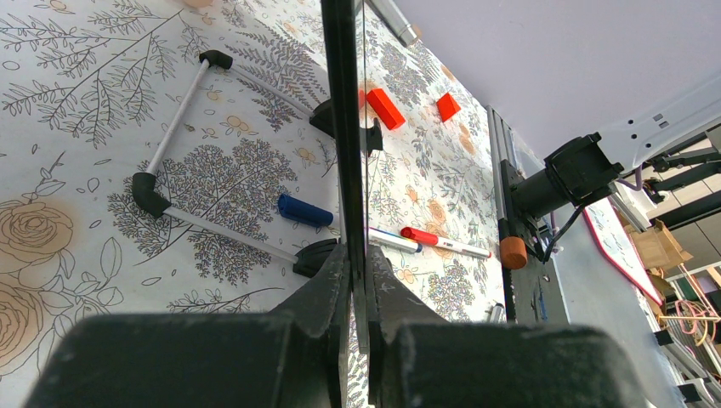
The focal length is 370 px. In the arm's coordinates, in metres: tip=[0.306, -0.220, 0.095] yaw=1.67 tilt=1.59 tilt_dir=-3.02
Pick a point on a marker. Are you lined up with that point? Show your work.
Marker: pixel (419, 235)
Where the gripper would land if lowered vertically: (259, 324)
Offset right in the image ≈ 0.132 m
Offset up in the image ≈ 0.119 m
Image right, in the arm's axes = (cos(yaw), sin(yaw)) = (cos(1.67), sin(1.67)) = (-0.099, 0.995)
Image up, in the arm's axes = (-sin(yaw), cos(yaw)) = (-0.995, -0.099)
Move = offset right × image right + offset up × image up = 0.132 × (-0.099, 0.995) + 0.119 × (-0.995, -0.099) = (-0.131, 0.120) m
Target = tip + move = (0.306, -0.220) + (-0.131, 0.120) = (0.175, -0.100) m
Distance to move = √((-0.131)² + 0.120²) = 0.178 m
Lined up (within 0.02 m)? 0.178 ≥ 0.02, so no
